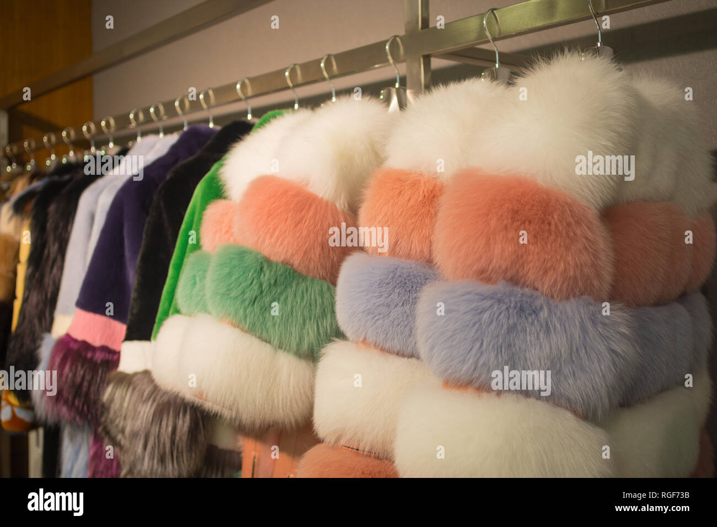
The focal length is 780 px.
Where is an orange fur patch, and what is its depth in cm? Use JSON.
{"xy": [402, 211], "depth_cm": 112.6}
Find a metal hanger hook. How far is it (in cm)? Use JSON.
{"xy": [489, 32], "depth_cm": 122.1}
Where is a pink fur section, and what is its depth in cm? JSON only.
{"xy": [501, 226], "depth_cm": 98.7}
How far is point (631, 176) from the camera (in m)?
1.039
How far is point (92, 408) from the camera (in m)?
1.625
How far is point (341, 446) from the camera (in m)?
1.178
